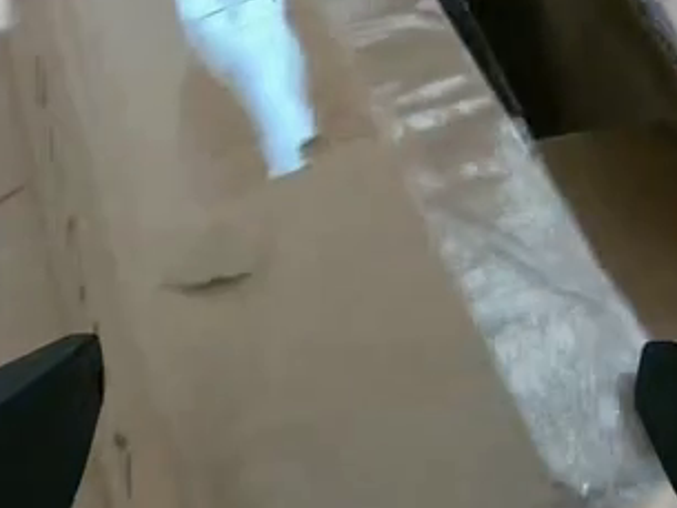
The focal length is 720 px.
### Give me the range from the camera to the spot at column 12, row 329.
Maybe 24.4 cm.

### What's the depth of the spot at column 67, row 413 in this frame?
Roughly 9.1 cm.

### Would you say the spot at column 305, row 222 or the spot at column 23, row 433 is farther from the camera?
The spot at column 305, row 222.

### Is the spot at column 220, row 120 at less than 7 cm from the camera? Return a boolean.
False

